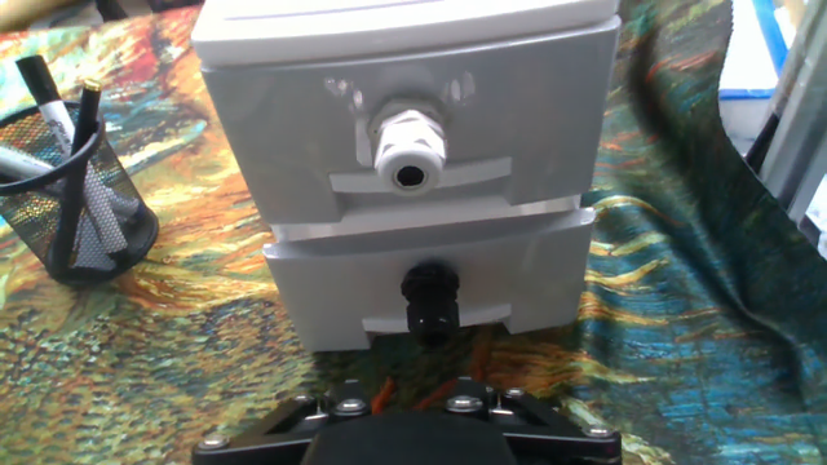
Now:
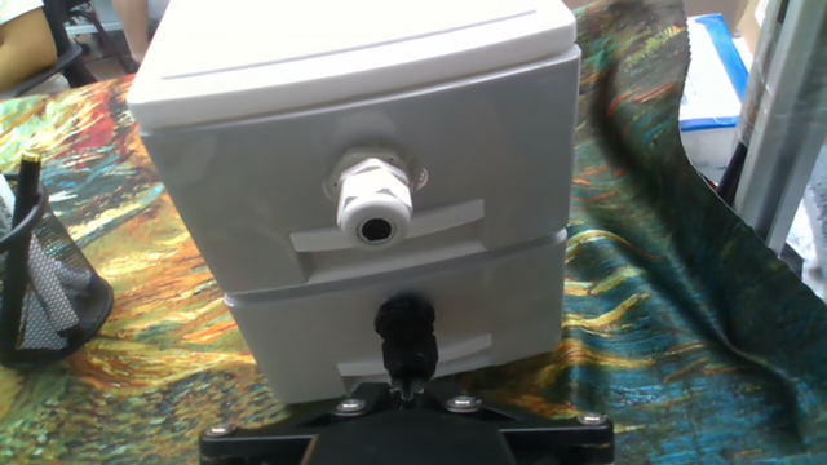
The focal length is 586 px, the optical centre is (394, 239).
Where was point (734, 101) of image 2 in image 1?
[771, 74]
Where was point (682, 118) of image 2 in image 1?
[721, 88]
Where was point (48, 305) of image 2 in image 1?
[101, 228]
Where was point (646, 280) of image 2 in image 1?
[668, 247]
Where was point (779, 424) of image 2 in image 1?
[783, 386]
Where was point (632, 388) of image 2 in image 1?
[645, 343]
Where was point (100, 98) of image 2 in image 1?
[141, 33]
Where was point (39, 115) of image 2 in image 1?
[82, 47]
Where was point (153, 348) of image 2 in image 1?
[197, 274]
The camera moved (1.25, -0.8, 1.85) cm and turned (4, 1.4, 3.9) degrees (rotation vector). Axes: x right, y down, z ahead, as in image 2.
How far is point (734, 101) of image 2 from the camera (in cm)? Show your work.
In image 1: (771, 74)
Lens distortion: too large to triangulate
Depth ≈ 41.8 cm
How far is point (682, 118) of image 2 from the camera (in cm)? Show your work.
In image 1: (721, 88)
Lens distortion: small
Without the rotation = (721, 88) rotated by (-4, -1.4, -3.9) degrees = (688, 112)
Parallax in x = 688 - 682 = 6 px, too small to triangulate
Depth ≈ 41.1 cm
